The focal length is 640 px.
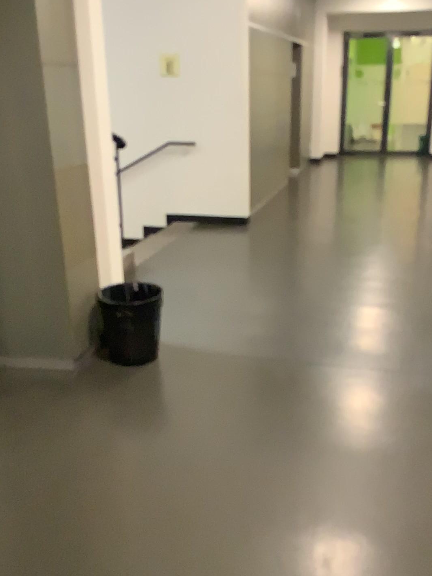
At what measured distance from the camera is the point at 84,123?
3418 mm

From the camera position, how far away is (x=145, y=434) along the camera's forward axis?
292 cm

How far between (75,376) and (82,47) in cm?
172

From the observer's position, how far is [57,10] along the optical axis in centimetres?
323

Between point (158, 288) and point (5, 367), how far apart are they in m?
1.10

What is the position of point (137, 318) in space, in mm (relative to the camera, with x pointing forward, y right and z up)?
(3554, -432, -169)

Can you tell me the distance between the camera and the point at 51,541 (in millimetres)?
2236

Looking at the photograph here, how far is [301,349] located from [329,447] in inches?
42.2

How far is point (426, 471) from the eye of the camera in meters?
2.57

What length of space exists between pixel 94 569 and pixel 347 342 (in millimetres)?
2189

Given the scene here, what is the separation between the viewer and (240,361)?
3664mm

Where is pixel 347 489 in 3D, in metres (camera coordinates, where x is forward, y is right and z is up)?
(2.47, 0.51, -0.78)

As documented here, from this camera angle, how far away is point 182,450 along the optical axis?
279cm

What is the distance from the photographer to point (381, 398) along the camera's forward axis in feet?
10.4

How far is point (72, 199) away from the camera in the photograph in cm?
347

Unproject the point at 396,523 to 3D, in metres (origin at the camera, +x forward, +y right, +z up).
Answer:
(2.27, 0.65, -0.84)

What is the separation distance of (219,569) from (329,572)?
356 mm
